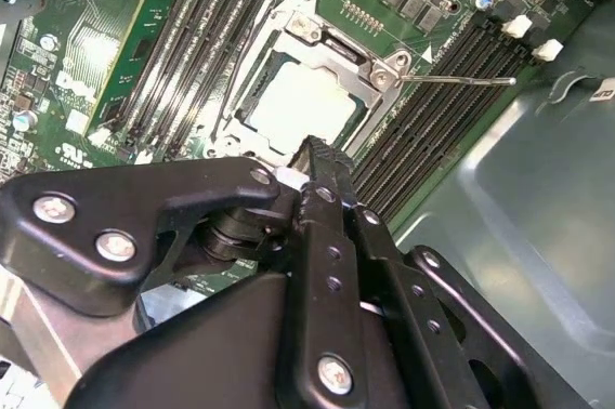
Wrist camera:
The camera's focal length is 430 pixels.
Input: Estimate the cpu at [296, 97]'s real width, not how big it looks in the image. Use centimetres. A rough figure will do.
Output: My estimate is 4 cm.
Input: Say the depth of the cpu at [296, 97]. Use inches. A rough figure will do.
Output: It's roughly 8 in from the lens.
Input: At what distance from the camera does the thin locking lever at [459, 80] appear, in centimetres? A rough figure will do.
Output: 21 cm or so.
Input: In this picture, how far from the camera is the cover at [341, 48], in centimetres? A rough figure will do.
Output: It's roughly 20 cm from the lens.
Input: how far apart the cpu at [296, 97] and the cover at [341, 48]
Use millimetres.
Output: They're about 32 mm apart.
